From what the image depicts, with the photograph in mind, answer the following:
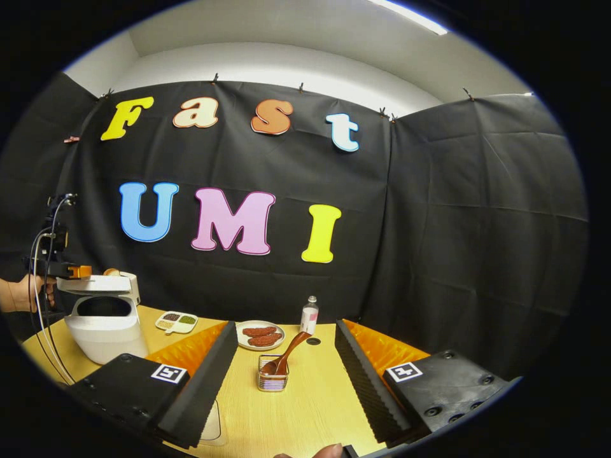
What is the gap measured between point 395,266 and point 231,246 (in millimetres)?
833

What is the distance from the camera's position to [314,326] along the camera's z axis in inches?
28.45

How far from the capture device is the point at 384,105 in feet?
3.95

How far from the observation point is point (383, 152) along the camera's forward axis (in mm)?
1140

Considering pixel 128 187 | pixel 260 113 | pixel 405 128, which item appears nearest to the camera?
pixel 128 187

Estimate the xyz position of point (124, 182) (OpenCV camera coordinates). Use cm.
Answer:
(-84.5, -26.5, 65.2)

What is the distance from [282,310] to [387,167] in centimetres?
110.5

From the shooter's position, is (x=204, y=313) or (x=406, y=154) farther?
(x=406, y=154)

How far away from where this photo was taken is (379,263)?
3.504 ft

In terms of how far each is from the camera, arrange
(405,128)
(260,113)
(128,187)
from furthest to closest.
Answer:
1. (405,128)
2. (260,113)
3. (128,187)

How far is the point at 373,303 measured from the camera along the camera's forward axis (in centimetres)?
103.3

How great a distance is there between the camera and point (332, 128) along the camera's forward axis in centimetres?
102.1

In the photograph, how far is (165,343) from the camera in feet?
1.53

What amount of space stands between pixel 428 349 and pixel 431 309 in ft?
0.74

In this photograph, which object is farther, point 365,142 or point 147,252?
point 365,142

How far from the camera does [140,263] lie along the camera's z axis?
2.359 ft

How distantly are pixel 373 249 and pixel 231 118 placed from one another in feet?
3.56

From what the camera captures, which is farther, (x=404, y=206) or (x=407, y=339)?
(x=404, y=206)

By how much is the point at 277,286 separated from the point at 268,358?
0.49 m

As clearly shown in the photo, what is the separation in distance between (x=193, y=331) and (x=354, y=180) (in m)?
1.10

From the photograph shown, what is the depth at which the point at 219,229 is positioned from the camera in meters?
0.84

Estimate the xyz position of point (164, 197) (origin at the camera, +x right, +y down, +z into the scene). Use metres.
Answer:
(-0.629, -0.168, 0.751)

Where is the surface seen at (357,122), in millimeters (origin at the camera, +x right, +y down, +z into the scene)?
(339, -752, 1085)
